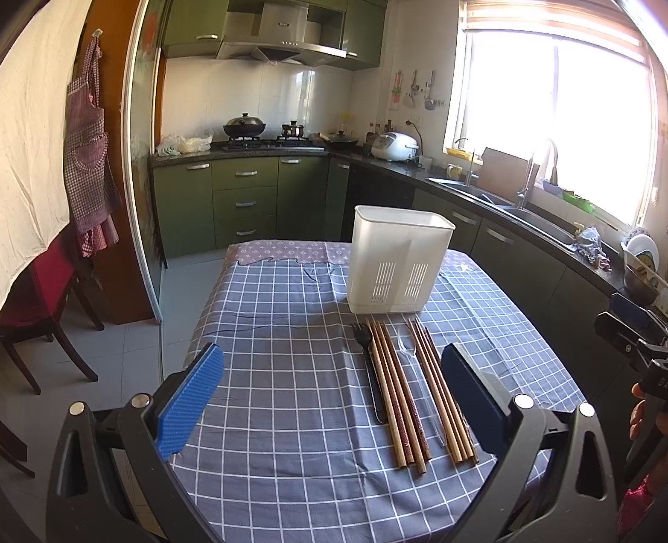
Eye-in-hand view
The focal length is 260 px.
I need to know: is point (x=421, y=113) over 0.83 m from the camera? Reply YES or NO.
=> YES.
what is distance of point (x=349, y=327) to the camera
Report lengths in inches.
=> About 15.2 in.
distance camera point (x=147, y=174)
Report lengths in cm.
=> About 122.7 cm.
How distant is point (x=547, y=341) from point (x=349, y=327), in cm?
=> About 86.8 cm.
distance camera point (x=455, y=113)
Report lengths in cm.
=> About 147.3 cm.
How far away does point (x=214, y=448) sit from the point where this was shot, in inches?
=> About 7.8 in.
